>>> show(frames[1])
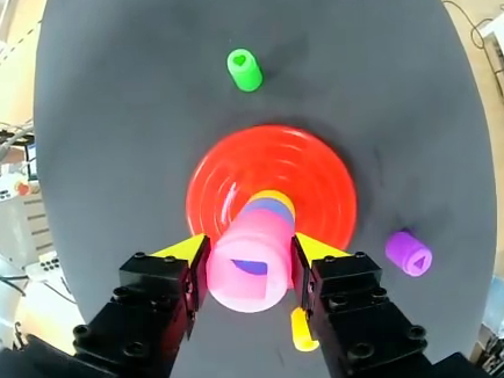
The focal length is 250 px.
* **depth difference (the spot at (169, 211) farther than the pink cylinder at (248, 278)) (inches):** 7
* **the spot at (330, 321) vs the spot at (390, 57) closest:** spot at (330, 321)
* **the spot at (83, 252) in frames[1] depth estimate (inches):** 12
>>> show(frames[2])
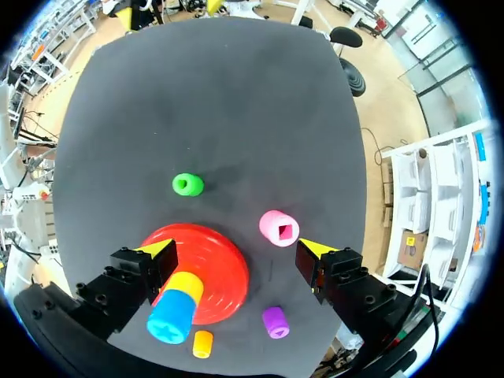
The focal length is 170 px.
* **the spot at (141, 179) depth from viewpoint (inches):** 9
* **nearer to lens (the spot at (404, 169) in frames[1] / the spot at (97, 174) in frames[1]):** spot at (404, 169) in frames[1]
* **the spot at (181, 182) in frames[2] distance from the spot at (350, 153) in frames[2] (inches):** 10
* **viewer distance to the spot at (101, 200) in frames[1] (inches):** 11
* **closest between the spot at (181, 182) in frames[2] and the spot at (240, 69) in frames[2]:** spot at (181, 182) in frames[2]
